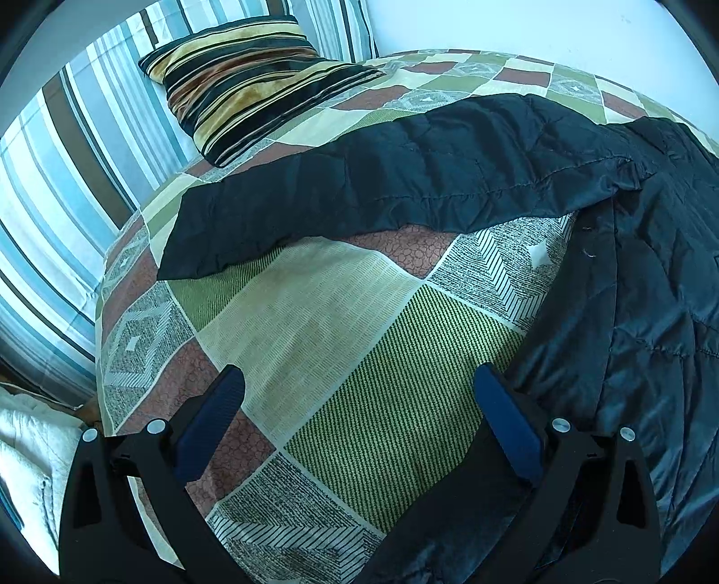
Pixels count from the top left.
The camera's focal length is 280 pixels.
<question>Say whether pixel (139,235) sits closer to the lens than pixel (330,307) does. Reply YES or NO.</question>
<answer>NO</answer>
<question>How far from the camera would you say pixel (198,494) is in cm?</question>
<answer>9.4</answer>
<question>Note to self: check how much farther pixel (406,127) is from the camera than pixel (367,281). [cm]</question>
<answer>7.3</answer>
<question>Give me the depth of pixel (346,317). [cm]</question>
<answer>13.8</answer>
